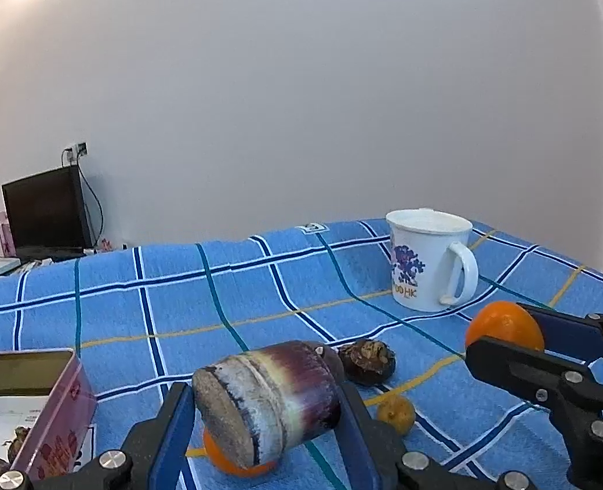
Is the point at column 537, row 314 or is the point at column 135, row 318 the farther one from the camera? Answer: The farther one is the point at column 135, row 318.
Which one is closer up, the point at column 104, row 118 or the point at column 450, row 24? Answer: That would be the point at column 450, row 24.
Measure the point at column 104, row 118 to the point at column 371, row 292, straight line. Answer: roughly 165.9 centimeters
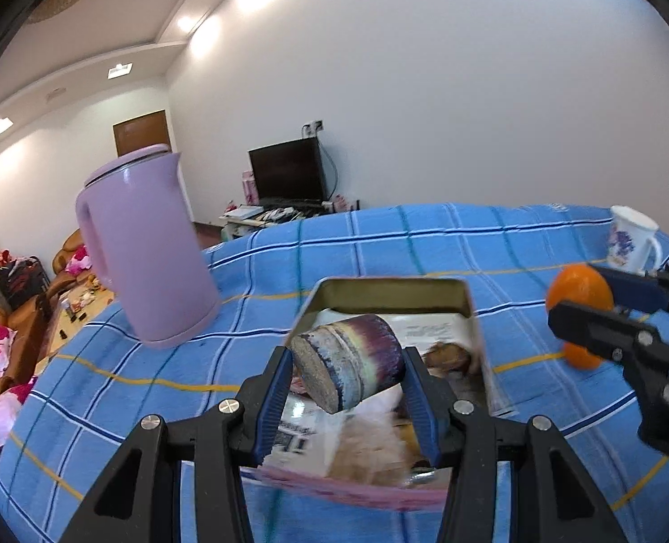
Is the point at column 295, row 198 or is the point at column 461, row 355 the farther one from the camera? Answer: The farther one is the point at column 295, row 198.
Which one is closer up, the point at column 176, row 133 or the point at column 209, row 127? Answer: That would be the point at column 209, row 127.
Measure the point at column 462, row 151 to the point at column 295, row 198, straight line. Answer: roughly 121.6 centimeters
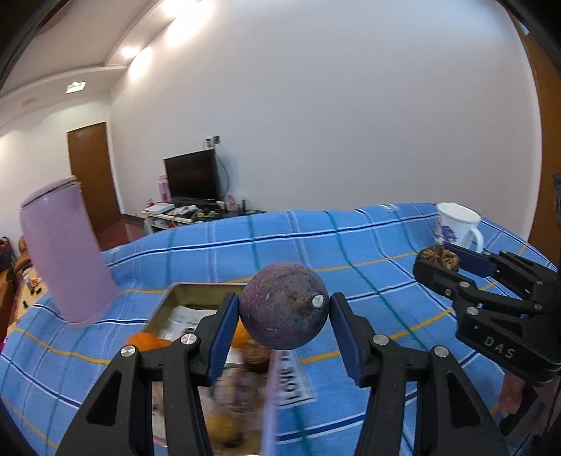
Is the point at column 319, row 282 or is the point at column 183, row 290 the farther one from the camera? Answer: The farther one is the point at column 183, row 290.
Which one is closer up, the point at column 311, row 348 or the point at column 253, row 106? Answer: That would be the point at column 311, row 348.
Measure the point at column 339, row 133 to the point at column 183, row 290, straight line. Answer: roughly 128.7 centimeters
